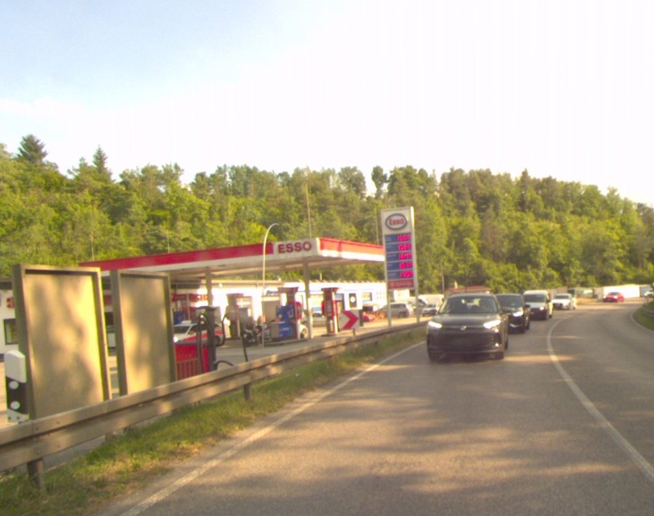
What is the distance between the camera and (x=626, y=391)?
27.4 feet

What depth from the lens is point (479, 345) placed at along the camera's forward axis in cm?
1257

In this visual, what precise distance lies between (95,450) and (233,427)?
7.80ft

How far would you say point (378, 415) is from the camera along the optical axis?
8115 mm

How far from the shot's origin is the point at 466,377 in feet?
35.7

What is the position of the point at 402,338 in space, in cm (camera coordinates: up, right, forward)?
(-283, 282, 1965)

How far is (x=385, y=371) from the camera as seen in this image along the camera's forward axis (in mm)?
12662

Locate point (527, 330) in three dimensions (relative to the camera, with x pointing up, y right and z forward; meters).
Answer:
(-3.20, 9.10, 23.89)

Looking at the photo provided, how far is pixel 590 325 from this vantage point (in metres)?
25.2

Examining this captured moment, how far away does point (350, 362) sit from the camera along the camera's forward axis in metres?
14.0

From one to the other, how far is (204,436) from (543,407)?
179 inches

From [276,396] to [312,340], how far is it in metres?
23.9

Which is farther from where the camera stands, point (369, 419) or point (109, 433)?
point (369, 419)

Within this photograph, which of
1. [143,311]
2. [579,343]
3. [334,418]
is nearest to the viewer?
[334,418]

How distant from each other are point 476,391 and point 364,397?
1921mm

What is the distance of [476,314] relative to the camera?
1448cm

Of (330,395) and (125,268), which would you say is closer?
(330,395)

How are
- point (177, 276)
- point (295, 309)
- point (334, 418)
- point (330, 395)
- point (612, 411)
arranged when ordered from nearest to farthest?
point (612, 411), point (334, 418), point (330, 395), point (295, 309), point (177, 276)

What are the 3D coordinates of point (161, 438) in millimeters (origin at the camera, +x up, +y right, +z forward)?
(-2308, -1969, 7759)

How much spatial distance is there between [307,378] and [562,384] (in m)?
5.85

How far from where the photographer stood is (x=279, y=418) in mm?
8344

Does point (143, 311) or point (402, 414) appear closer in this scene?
point (402, 414)

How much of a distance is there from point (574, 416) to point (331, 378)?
5.87 meters
